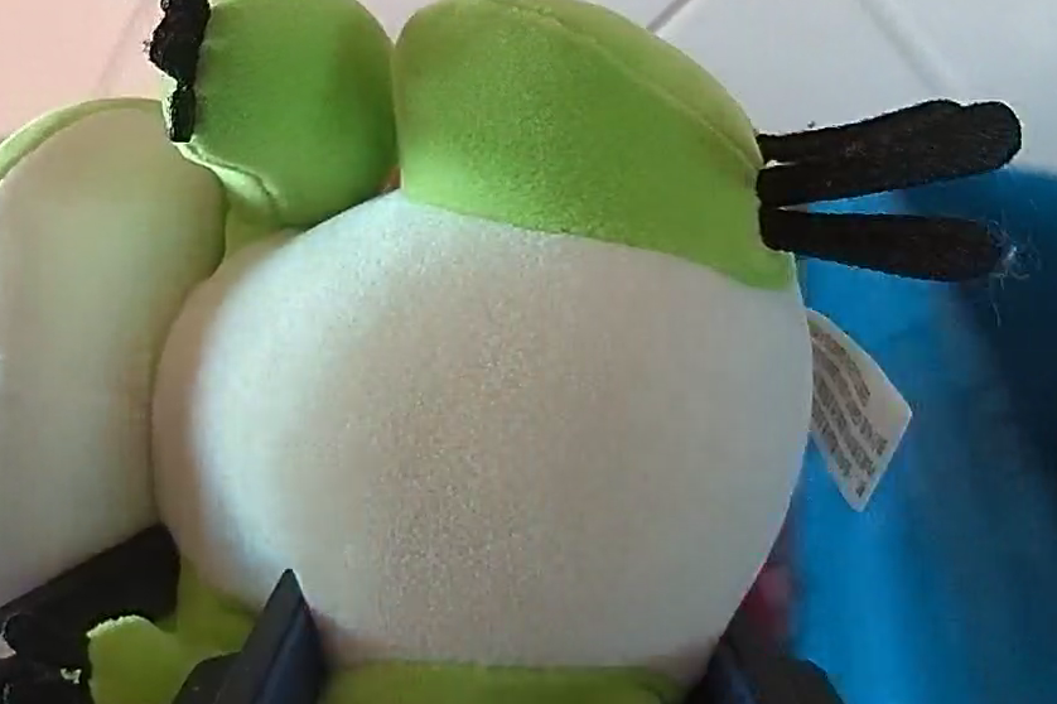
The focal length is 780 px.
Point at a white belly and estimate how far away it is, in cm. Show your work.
Position in the image: (500, 442)
Endpoints: (424, 659), (522, 230)
Apparent span = sqrt((522 - 424)^2 + (659 - 230)^2) = 440 px
Actual span: about 5.5 cm
Distance = focal length * actual span / apparent span = 780 * 5.5 / 440 = 9.8 cm
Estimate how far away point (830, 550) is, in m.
0.339
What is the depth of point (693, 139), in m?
0.090
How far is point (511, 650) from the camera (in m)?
0.092
